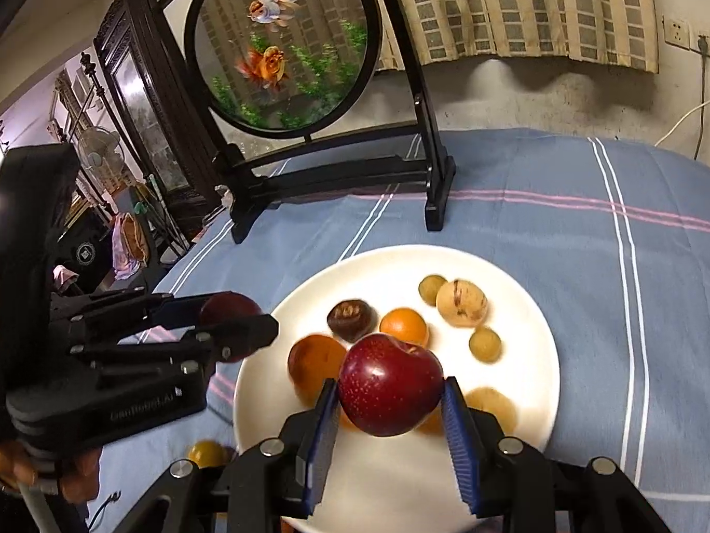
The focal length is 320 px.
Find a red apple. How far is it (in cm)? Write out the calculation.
Location: (390, 384)
Edge pixels: (340, 371), (436, 404)
Apparent size = sqrt((436 - 340)^2 + (404 - 371)^2) = 102 px
Actual size: about 3.6 cm
Distance from the camera = focal length * actual size / apparent size = 320 * 3.6 / 102 = 11.3 cm
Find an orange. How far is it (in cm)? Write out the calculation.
Location: (407, 325)
Edge pixels: (384, 315), (428, 334)
Apparent size = sqrt((428 - 384)^2 + (334 - 315)^2) = 48 px
Actual size: about 3.6 cm
Distance from the camera = focal length * actual size / apparent size = 320 * 3.6 / 48 = 24.0 cm
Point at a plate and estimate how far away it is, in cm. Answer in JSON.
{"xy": [392, 494], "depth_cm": 19.0}
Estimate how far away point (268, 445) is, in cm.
7.5
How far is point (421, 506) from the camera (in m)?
0.176
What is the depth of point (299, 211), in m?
0.473
